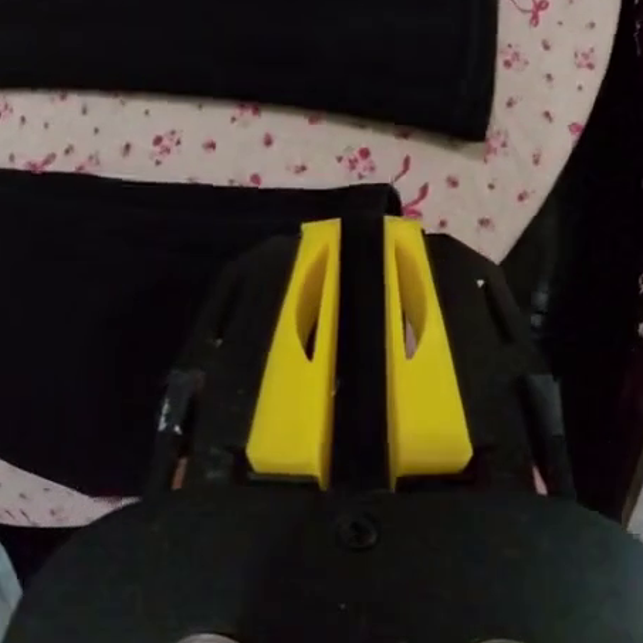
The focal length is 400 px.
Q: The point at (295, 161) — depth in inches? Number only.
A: 8.1
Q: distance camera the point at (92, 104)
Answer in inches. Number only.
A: 8.1
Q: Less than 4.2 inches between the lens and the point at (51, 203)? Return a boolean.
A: false
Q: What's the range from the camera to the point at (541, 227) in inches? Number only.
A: 8.3
